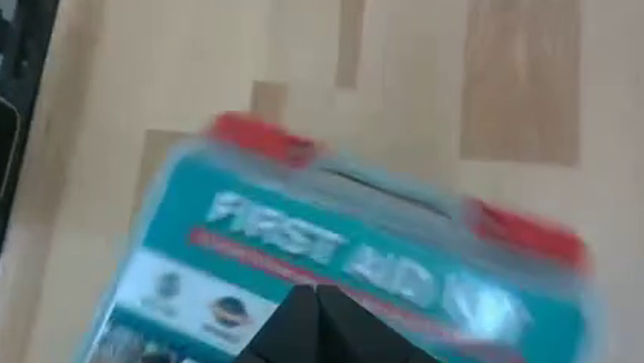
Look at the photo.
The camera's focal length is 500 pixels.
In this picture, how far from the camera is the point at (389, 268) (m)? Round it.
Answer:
~0.20 meters.
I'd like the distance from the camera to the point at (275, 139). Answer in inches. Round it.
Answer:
~8 inches.
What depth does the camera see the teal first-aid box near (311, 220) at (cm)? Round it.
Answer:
~20 centimeters.
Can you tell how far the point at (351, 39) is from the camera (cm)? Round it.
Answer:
~22 centimeters.
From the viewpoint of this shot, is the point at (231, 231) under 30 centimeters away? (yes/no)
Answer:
Yes.
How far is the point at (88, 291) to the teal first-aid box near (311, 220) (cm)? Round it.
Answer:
~10 centimeters.
